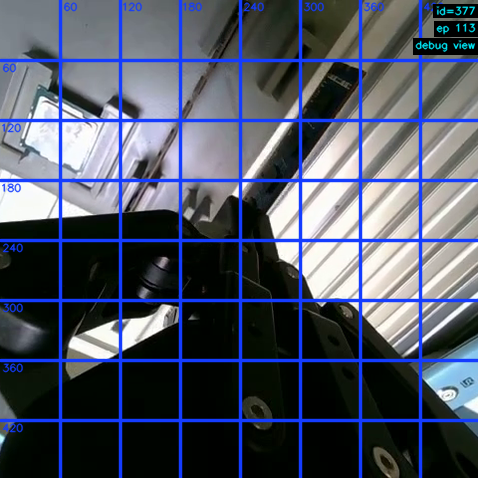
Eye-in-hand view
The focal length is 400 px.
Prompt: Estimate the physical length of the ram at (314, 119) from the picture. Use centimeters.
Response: 5.9 cm

